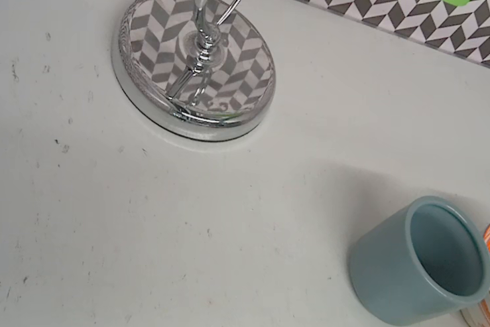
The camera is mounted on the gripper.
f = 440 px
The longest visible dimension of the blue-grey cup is 9.8 cm.
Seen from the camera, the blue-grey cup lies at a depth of 29.9 cm.
